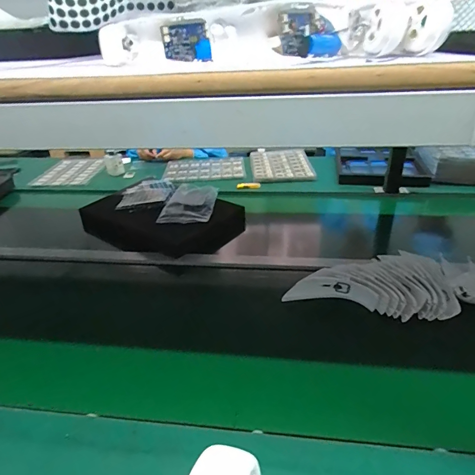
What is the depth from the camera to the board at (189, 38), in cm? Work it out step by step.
Opposite edges: (162, 40), (209, 40)
Physical size across the view ~ 5.2 cm
Size in the image = 209 - 162 = 47 px
Focal length ~ 360 px
Depth = focal length * physical size / size in the image = 360 * 5.2 / 47 = 39.8 cm
